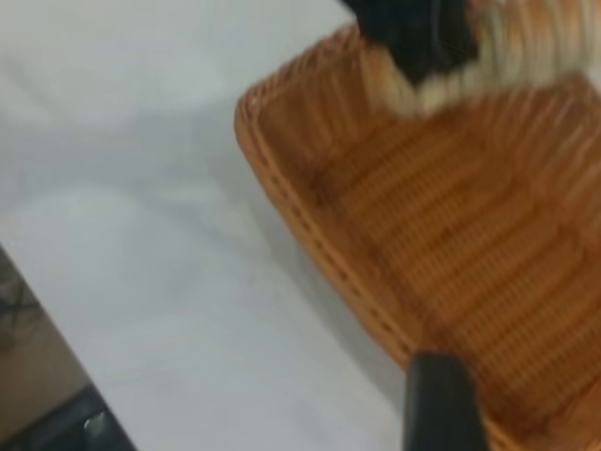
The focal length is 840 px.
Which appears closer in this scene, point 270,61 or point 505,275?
point 505,275

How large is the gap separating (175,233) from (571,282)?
0.856ft

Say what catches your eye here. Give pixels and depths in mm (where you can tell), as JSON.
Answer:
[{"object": "bread", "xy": [536, 29], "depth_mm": 411}, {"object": "basket", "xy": [309, 188]}]

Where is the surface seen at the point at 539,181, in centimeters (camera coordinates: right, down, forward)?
(15.9, -3.0, 56.5)

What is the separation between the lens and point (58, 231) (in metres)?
0.574

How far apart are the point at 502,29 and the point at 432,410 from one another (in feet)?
1.121

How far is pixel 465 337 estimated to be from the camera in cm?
52.8

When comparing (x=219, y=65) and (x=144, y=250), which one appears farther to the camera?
(x=219, y=65)

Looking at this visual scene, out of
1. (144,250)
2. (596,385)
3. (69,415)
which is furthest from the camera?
(69,415)

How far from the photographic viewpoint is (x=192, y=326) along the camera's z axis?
543 mm

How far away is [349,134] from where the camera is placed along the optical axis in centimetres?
58.0

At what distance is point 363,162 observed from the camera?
1.898ft

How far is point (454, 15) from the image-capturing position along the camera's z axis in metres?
0.397

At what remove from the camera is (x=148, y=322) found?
1.788ft

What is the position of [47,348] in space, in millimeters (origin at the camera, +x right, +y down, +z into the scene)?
(-415, 201, 1380)

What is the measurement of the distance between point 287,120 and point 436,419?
0.438 metres

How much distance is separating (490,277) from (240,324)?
0.535 feet

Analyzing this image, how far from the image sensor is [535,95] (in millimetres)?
542
